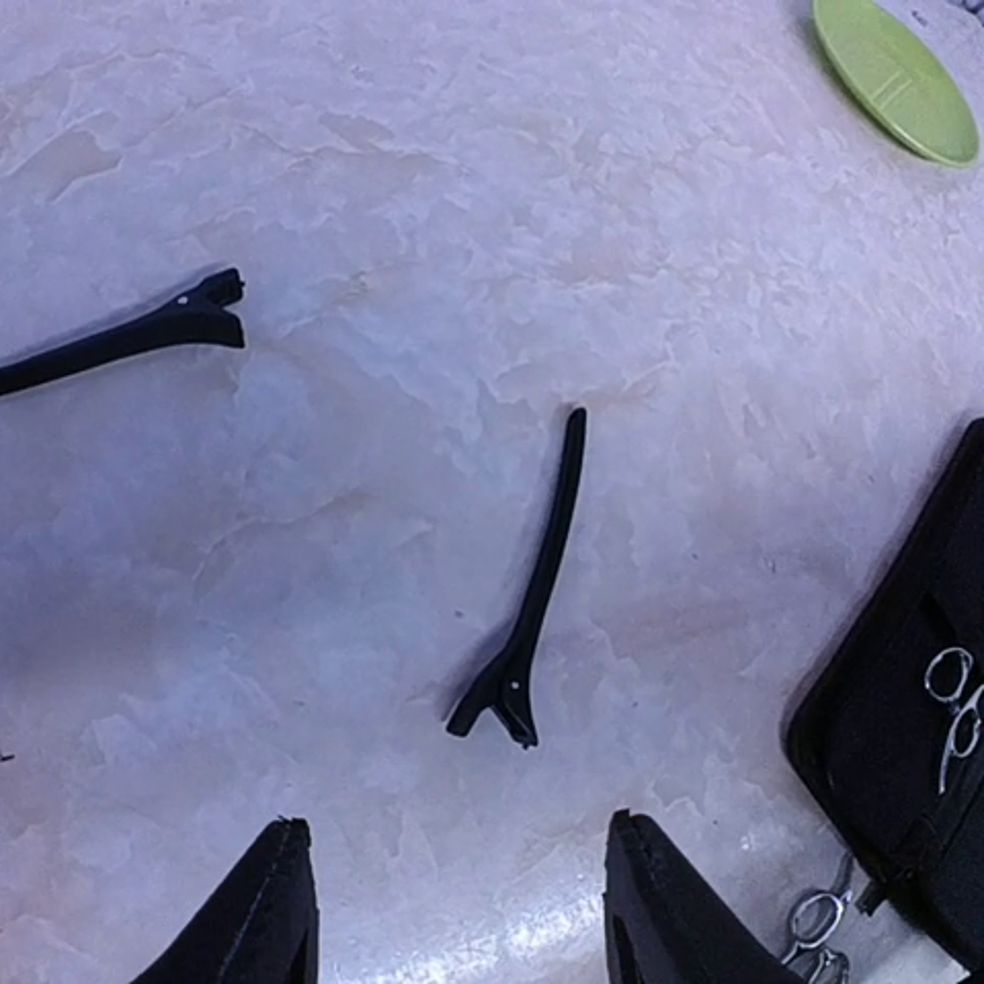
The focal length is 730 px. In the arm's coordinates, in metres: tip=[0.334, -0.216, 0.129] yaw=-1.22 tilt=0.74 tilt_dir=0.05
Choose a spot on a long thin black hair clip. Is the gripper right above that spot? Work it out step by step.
Long thin black hair clip: at (191, 318)
Where the gripper would land: (357, 757)
Gap right in the picture: about -0.053 m
Gap up in the picture: about 0.130 m
Picture right, in the arm's axes = (cos(yaw), sin(yaw)) = (cos(-1.22), sin(-1.22)) = (0.344, -0.939)
Picture up, in the arm's axes = (-sin(yaw), cos(yaw)) = (0.939, 0.344)
Move = gap right * picture right + gap up * picture up = -0.053 * (0.344, -0.939) + 0.130 * (0.939, 0.344) = (0.104, 0.094) m
Target = tip + move = (0.334, -0.216) + (0.104, 0.094) = (0.438, -0.122) m
Length of the move = sqrt(0.104^2 + 0.094^2) = 0.140 m
Lined up (within 0.02 m)? 0.140 >= 0.02, so no
